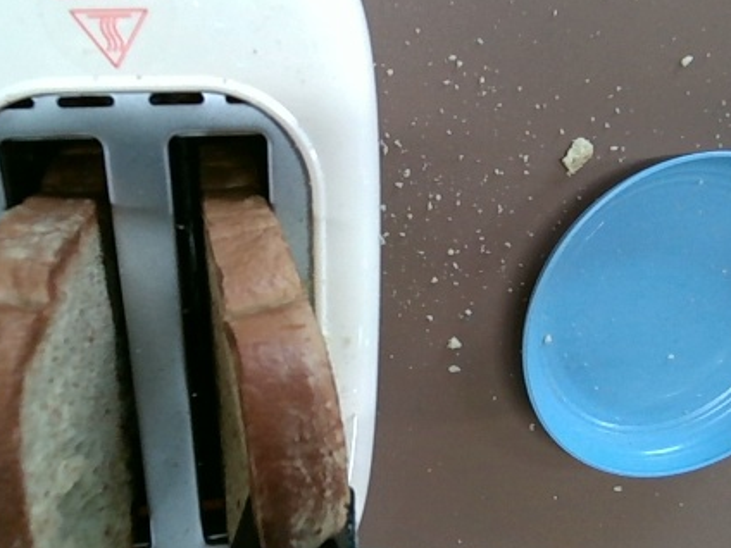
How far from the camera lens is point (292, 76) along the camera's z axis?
0.166 metres

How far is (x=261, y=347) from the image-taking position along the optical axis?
0.123m

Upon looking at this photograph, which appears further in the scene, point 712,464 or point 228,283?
point 712,464

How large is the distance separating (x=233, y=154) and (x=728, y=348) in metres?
0.355

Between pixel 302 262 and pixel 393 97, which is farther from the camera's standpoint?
pixel 393 97

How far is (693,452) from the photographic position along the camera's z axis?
0.418m

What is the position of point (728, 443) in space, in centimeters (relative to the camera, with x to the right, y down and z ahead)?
(22.4, 10.5, 41.7)

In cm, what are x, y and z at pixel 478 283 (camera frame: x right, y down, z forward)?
(6.2, 0.5, 37.4)

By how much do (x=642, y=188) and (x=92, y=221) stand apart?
0.295 metres

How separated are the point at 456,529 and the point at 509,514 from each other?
3.6 cm

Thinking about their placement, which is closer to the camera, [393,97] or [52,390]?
[52,390]

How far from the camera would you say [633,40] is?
0.347m

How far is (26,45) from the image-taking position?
15.1cm

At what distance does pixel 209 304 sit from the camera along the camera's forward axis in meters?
0.189

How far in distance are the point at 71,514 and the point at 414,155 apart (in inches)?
9.74

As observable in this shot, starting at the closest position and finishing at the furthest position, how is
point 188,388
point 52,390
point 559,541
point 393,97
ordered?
point 52,390 → point 188,388 → point 393,97 → point 559,541

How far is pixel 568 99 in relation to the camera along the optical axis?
0.350 metres

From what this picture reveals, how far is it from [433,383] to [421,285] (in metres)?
0.062

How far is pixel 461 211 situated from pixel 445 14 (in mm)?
99

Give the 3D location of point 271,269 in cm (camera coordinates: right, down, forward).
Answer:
(-2.1, -0.1, 14.5)

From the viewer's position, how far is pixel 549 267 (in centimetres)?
34.9

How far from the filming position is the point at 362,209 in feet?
0.606

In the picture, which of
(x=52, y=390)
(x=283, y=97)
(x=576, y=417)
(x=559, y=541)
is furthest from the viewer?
(x=559, y=541)
